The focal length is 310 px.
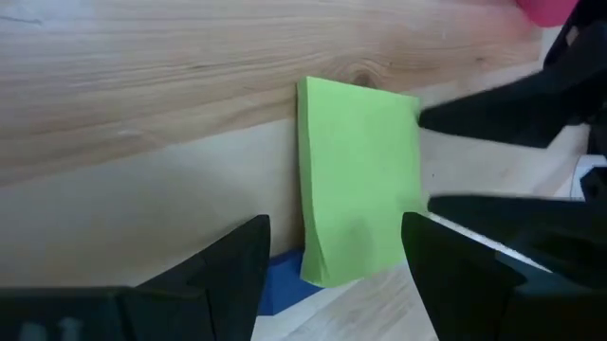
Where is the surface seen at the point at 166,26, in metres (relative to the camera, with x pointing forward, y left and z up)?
(0.086, 0.040, 0.042)

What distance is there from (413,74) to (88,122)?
0.487 feet

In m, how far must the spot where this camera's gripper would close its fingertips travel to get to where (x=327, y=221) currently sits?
0.009

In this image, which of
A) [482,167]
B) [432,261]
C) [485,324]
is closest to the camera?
[485,324]

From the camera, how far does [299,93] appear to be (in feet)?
0.382

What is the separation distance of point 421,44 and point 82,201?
6.62 inches

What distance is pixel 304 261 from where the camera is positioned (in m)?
0.121

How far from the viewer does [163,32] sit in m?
0.086

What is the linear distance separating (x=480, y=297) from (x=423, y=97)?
0.133 m

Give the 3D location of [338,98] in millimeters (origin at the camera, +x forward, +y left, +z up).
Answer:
(122, -13, 30)

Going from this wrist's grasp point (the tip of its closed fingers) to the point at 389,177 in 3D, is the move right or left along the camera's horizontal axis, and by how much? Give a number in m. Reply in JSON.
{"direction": "right", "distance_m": 0.029}

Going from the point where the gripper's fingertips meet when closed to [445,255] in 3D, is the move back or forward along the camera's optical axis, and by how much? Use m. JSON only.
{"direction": "back", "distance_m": 0.031}

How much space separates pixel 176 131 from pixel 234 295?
5.1 cm

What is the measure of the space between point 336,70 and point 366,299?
0.390ft

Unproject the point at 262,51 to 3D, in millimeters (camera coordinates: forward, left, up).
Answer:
(106, 15, 42)

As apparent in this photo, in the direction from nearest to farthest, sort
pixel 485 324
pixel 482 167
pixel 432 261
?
pixel 485 324, pixel 432 261, pixel 482 167

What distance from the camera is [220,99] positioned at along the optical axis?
99 millimetres

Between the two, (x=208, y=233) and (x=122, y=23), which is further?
(x=208, y=233)

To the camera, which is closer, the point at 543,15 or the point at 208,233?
the point at 208,233

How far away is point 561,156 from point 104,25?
1.708 feet

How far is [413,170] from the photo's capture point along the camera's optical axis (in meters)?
0.157

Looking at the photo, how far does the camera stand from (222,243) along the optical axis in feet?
0.262

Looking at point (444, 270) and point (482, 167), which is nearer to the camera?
point (444, 270)

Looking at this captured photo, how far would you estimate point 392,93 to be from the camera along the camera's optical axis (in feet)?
0.475

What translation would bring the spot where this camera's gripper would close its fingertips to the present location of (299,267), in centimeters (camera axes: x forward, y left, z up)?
(1.2, 1.3, -1.8)

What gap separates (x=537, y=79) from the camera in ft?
0.459

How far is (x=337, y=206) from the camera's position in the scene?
12.1 cm
